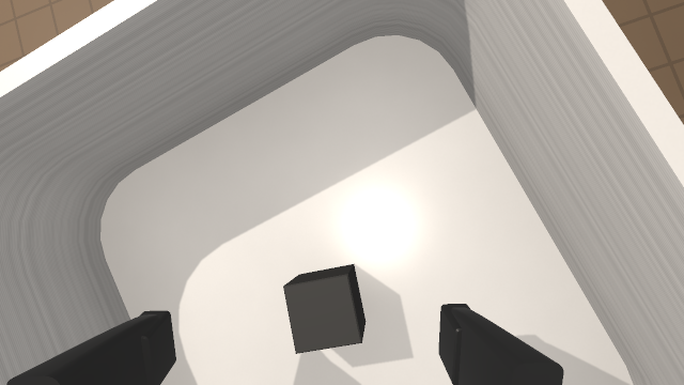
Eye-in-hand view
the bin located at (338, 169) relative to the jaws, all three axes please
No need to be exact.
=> 1 centimeter to the right, 5 centimeters up, 6 centimeters forward.
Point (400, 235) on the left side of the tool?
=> No.
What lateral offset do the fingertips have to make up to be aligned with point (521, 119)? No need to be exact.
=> 8 centimeters to the right.
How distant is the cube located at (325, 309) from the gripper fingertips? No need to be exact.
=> Around 2 centimeters.
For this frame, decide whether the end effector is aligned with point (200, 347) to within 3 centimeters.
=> No.
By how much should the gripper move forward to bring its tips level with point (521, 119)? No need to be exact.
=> Around 2 centimeters.
